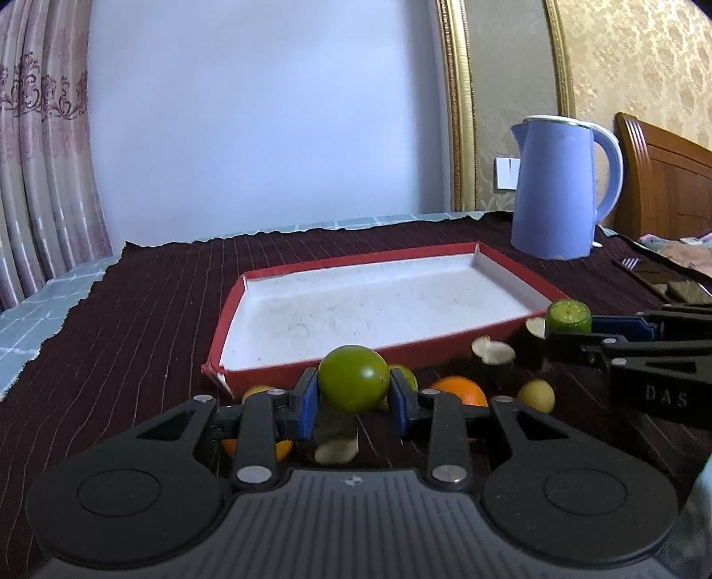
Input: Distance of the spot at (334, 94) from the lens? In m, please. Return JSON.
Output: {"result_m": 0.840}
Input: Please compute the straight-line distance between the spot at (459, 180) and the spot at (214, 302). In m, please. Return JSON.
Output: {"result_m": 0.714}
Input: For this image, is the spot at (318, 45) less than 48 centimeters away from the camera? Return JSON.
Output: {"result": false}
